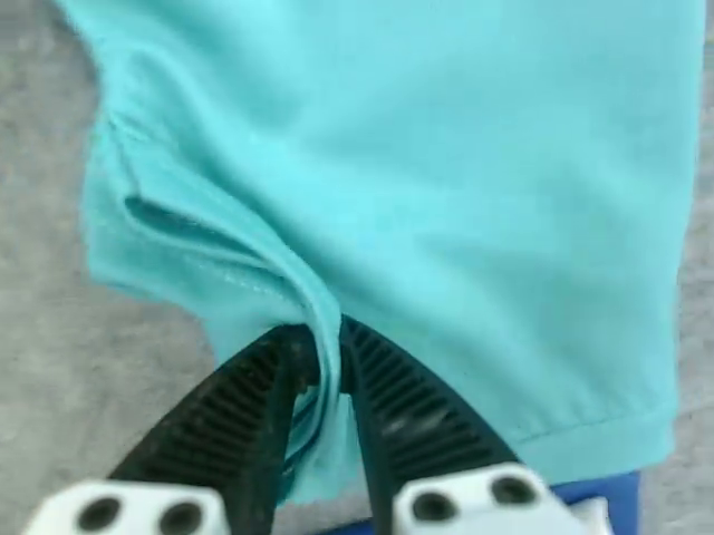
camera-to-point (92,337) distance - 0.158 m.
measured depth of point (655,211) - 0.137 m.
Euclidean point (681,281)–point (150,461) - 0.166 m.
